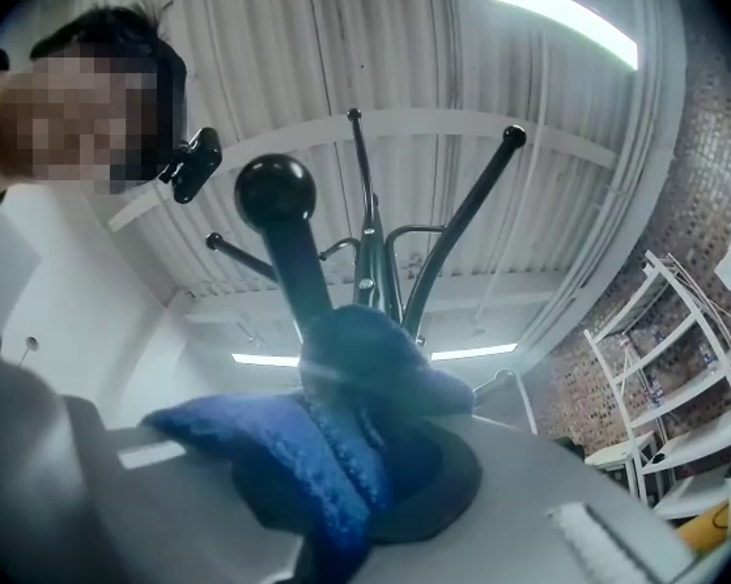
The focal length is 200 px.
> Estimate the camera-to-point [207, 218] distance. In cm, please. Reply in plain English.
The range from the camera to point [207, 218] is 165 cm.
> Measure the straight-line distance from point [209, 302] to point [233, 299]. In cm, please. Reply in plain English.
The segment joining point [209, 302] and point [233, 299] has a length of 46 cm.
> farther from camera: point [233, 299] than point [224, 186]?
yes
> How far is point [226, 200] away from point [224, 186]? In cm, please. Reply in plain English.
The 3D distance between point [226, 200] and point [224, 186] comes to 14 cm.
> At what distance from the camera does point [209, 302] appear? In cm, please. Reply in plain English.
In camera coordinates, point [209, 302] has a depth of 240 cm.
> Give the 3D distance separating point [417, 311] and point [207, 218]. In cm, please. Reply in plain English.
The segment joining point [417, 311] and point [207, 218] has a length of 237 cm.
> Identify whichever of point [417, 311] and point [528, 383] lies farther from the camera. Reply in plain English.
For point [417, 311] versus point [528, 383], the deeper object is point [528, 383].
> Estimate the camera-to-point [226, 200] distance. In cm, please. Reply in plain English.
In this image, the depth of point [226, 200] is roughly 153 cm.
